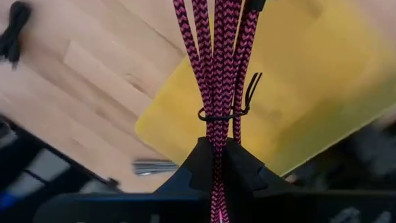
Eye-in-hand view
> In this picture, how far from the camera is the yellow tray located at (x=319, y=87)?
~28.0 cm.
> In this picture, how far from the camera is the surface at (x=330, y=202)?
~3.6 cm.
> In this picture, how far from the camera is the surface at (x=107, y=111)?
~36.4 cm.
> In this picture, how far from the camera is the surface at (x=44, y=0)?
~29.0 cm.
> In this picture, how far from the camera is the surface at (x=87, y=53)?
~31.7 cm.
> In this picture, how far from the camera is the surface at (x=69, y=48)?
~31.9 cm.
